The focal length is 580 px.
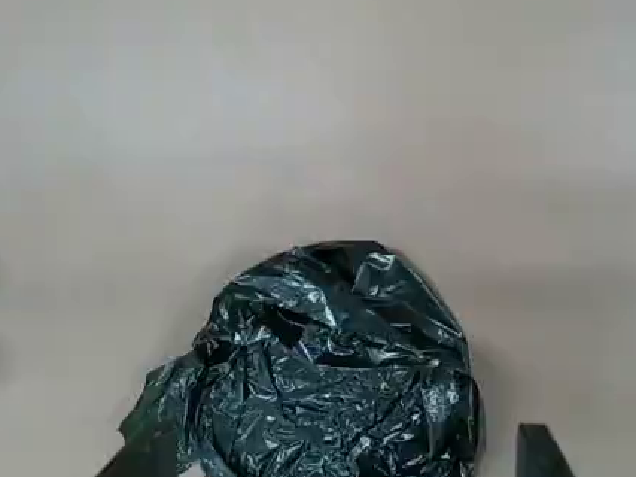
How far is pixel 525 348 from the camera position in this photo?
1.992 ft

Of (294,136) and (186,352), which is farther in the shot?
(186,352)

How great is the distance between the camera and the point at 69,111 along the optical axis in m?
0.64

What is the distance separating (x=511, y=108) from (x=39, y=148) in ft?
1.63

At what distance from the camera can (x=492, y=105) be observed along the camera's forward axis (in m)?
0.57

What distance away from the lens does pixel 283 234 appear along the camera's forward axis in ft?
2.04

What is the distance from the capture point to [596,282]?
0.59 metres

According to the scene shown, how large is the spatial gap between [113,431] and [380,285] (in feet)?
1.19

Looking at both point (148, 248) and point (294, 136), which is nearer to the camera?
point (294, 136)

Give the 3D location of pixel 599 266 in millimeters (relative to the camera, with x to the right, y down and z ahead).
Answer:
(298, 29, 584)

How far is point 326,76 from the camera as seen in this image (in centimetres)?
59.2

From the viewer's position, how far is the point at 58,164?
2.117ft

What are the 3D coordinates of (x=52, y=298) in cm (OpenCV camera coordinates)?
(-29.2, 6.7, 67.2)

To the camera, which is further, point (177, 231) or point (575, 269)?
point (177, 231)

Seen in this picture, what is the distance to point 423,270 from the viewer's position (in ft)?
2.00

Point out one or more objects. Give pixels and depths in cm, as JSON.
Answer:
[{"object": "bag", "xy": [335, 386], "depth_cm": 61.9}]

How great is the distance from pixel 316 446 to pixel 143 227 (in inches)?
12.06

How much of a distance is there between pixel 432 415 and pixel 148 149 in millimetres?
413
